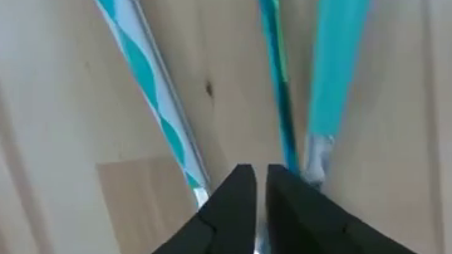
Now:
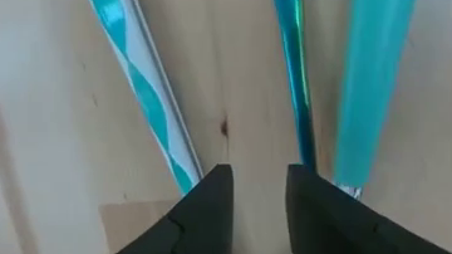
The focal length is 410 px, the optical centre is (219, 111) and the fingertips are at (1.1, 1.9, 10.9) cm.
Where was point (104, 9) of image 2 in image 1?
out of view
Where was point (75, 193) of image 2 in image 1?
[73, 153]
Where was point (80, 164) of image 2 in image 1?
[77, 126]
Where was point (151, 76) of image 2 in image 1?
[139, 39]
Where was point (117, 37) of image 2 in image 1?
[107, 4]
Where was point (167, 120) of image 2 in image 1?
[156, 80]
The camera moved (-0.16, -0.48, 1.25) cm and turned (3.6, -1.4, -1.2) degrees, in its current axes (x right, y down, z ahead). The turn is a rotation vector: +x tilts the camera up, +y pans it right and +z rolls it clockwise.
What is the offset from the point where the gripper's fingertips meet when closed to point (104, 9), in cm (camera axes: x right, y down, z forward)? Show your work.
Same point in image 1: out of view, so can't triangulate
Estimated depth ~ 13.0 cm
Right of the camera = (x - centre x) * depth / focal length = (104 - 219) * 13.0 / 410 = -3.6 cm
Down from the camera = (y - centre y) * depth / focal length = (9 - 111) * 13.0 / 410 = -3.2 cm
Offset = (right, down, depth) - fingertips = (-3.6, -3.2, 13.0) - (1.1, 1.9, 10.9) = (-4.7, -5.1, 2.1) cm
If I closed now, would that point be between the fingertips? no
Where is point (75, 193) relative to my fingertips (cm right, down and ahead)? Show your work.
Same point in image 1: (73, 153)
Lens distortion: small
With the camera's turn undone = (73, 153) rotated by (-3.6, 1.4, 1.2) degrees = (82, 176)
Shift in y = 176 - 193 = -17 px
Pixels from centre = 176 - 111 = 65 px
Depth = (focal length * move down - pixels from centre * move ahead) / shift = (410 * (-0.48) - 65 * 1.25) / (-17) = (-196.8 - 81.25) / (-17) = -278.05 / (-17) = 16.4 cm
Right of the camera = (x - centre x) * depth / focal length = (75 - 219) * 16.4 / 410 = -5.8 cm
Down from the camera = (y - centre y) * depth / focal length = (193 - 111) * 16.4 / 410 = 3.3 cm
Offset = (right, down, depth) - fingertips = (-5.8, 3.3, 16.4) - (1.1, 1.9, 10.9) = (-6.9, 1.4, 5.5) cm
If I closed now, would that point be between the fingertips? no
